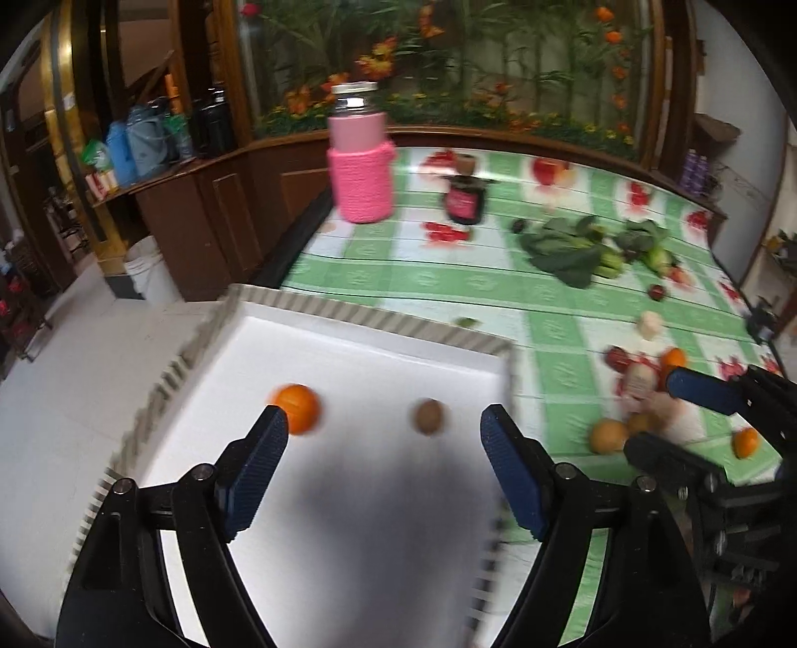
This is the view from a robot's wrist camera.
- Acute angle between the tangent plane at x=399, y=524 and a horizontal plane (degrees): 2
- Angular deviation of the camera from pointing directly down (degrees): 44
